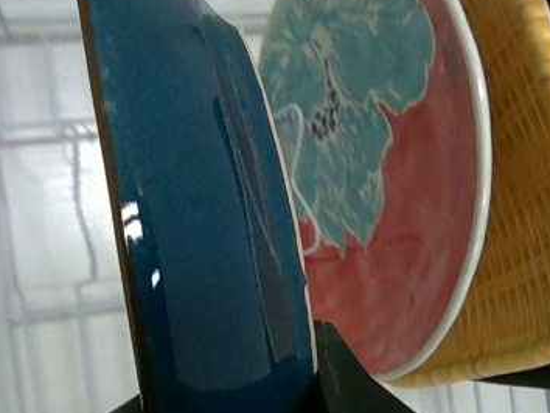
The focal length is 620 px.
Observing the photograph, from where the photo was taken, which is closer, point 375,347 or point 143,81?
point 143,81

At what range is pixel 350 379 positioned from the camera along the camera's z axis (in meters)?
0.102

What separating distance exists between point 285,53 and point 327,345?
0.266m

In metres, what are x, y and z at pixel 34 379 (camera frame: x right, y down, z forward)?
(-0.146, 0.106, 0.370)

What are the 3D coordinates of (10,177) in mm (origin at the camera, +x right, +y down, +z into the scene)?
(-161, -17, 381)

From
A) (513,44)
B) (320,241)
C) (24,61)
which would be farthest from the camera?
(24,61)

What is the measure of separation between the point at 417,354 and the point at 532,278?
5.6 centimetres

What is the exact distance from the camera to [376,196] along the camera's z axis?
0.988 ft

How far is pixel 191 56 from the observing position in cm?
9.8

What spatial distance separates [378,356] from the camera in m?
0.285

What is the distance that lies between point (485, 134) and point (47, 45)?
0.966 feet

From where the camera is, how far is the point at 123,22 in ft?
0.298

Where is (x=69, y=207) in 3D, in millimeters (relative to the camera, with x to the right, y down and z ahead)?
(-128, 1, 387)

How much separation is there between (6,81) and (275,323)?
0.347 metres

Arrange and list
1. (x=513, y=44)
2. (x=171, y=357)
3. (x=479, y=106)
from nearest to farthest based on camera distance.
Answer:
(x=171, y=357) → (x=479, y=106) → (x=513, y=44)

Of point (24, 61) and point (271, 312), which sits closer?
point (271, 312)

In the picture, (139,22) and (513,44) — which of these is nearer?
(139,22)

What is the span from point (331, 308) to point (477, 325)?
9.3cm

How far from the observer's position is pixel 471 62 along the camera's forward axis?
0.207 m

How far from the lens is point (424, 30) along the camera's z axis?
246mm

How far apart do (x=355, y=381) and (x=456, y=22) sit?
15.3 centimetres

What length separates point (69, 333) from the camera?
37.8 cm

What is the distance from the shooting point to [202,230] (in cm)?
8.8
